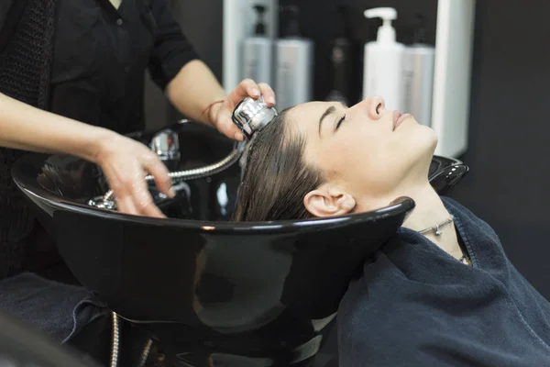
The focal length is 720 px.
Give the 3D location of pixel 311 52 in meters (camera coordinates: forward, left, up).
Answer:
(1.98, -0.10, 0.36)

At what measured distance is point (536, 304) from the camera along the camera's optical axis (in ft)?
3.34

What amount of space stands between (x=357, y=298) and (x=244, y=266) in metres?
0.16

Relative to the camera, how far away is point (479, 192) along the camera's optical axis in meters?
2.00

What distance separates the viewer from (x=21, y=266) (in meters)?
1.23

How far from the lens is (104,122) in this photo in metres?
1.39

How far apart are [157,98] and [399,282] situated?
1.35m

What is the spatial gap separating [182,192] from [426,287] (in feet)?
2.01

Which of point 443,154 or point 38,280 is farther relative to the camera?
point 443,154

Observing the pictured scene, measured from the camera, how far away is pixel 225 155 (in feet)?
4.69

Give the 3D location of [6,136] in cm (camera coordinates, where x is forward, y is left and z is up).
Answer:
(106, 40, 7)

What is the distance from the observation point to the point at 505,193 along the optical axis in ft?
6.48

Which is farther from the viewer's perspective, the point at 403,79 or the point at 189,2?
the point at 189,2

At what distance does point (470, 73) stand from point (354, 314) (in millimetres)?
1245

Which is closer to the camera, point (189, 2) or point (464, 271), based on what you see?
point (464, 271)

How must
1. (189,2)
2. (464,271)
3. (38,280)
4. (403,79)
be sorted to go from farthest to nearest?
(189,2)
(403,79)
(38,280)
(464,271)

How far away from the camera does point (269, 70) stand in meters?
1.95

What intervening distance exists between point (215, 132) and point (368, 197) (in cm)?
52

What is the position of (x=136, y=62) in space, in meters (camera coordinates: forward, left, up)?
(1.40, 0.27, 0.24)

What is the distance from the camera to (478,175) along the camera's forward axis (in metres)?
2.00

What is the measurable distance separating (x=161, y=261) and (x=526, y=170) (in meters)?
1.37

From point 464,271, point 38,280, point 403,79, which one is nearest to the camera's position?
point 464,271

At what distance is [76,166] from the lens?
4.07 ft
